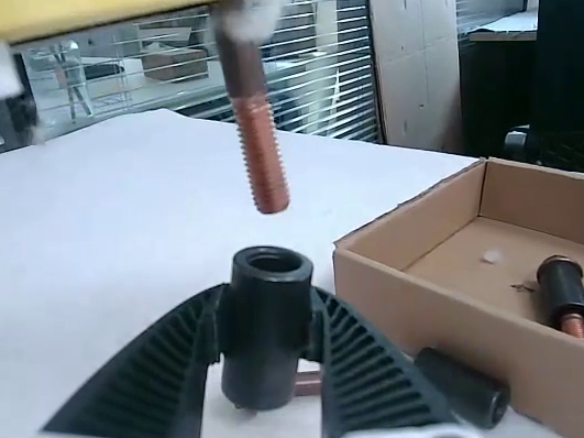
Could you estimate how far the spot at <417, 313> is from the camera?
About 22.6 centimetres
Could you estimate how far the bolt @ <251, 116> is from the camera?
About 12.7 centimetres
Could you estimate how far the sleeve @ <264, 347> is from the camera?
About 11.9 centimetres
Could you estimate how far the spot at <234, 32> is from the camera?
About 11.5 centimetres
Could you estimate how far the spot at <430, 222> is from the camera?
About 31.7 centimetres
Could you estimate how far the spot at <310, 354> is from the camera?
About 12.0 centimetres
